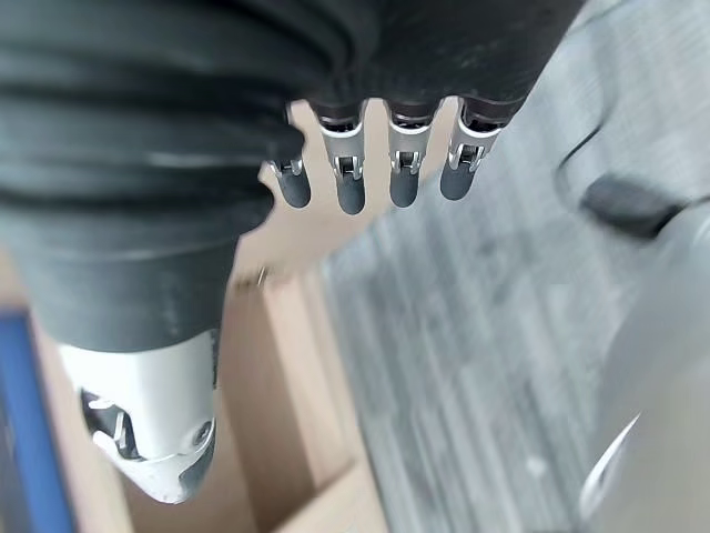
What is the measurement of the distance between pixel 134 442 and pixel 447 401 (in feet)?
2.222

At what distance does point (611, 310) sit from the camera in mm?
505

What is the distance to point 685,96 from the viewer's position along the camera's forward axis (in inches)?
17.20

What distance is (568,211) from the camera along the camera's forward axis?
524 mm

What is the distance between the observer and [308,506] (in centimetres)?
58.1

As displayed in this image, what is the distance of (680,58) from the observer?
434 mm

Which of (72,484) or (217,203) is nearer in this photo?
(217,203)

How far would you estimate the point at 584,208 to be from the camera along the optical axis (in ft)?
1.683

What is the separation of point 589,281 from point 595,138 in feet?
0.674

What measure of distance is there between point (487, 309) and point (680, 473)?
45.4cm

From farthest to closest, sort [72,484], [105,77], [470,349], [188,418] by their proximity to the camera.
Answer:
[470,349] → [72,484] → [188,418] → [105,77]

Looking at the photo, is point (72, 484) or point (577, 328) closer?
point (72, 484)

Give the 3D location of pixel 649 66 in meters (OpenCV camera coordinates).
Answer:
(0.414, -0.289, 0.454)

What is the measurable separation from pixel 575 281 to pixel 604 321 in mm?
69

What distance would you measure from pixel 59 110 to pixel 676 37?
682 mm

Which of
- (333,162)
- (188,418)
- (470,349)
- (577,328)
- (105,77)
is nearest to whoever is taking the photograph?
(105,77)

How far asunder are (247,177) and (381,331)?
69.3 centimetres

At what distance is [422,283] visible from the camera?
67.1 cm

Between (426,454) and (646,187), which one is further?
(426,454)

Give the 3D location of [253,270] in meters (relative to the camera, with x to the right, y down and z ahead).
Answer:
(-0.161, -0.026, 0.668)

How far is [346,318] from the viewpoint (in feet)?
2.545

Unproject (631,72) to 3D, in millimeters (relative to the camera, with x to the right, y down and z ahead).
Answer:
(399, -286, 466)

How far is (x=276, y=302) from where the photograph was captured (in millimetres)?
790
